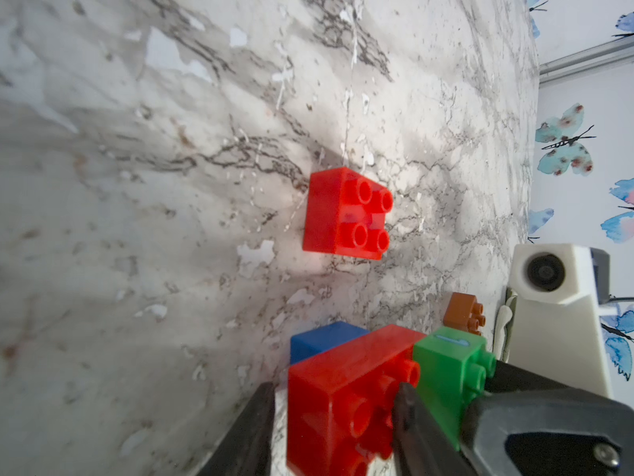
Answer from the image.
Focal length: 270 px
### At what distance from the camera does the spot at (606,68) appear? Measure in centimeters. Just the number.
52.6

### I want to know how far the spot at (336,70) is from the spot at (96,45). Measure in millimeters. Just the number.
84

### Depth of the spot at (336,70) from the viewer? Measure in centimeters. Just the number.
11.7

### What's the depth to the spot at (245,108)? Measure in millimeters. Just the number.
90

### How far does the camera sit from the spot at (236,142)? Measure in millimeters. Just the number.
88

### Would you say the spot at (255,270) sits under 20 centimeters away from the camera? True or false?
true

